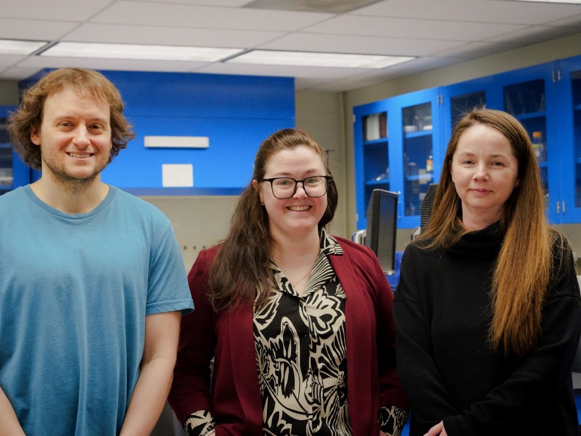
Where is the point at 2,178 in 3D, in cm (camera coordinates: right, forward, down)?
(-199, 567, -27)

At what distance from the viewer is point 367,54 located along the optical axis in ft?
17.4

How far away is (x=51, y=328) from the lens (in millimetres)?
1575

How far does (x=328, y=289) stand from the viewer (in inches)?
74.3

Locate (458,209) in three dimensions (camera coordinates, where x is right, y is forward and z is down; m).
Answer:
(0.39, 1.90, -0.02)

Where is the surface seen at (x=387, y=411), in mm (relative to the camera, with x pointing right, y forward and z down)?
(223, 1901, 445)

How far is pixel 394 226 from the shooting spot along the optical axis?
3.68 metres

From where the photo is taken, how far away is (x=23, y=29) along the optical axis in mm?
4310

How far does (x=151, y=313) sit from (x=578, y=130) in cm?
341

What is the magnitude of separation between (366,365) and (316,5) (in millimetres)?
2544

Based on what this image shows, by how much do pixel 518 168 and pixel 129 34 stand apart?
10.4 feet

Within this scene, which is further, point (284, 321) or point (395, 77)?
point (395, 77)

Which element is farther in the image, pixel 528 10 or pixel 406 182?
pixel 406 182

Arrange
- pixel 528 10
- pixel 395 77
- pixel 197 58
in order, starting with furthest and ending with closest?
pixel 395 77, pixel 197 58, pixel 528 10

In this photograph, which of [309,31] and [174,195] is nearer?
[309,31]

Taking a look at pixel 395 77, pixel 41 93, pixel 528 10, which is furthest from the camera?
pixel 395 77

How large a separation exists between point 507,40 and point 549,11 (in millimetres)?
777

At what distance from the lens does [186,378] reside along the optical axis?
1901 mm

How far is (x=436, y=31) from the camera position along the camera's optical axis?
4693mm

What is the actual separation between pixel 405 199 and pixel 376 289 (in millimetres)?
3825

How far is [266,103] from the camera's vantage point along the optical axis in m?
6.03

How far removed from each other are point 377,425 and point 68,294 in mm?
764

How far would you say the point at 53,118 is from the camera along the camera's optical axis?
164 cm
